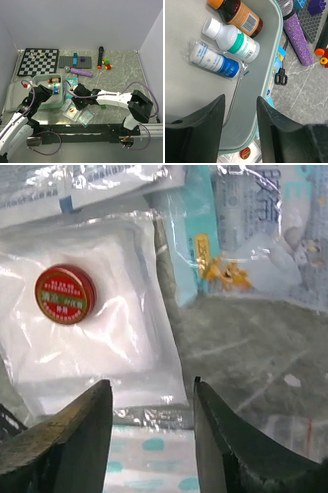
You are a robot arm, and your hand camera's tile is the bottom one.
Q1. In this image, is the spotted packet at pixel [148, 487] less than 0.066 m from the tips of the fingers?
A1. No.

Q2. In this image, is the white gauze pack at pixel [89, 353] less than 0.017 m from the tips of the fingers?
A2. No.

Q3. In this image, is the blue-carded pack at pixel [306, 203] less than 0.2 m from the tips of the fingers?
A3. Yes.

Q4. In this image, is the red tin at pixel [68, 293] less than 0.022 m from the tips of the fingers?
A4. No.

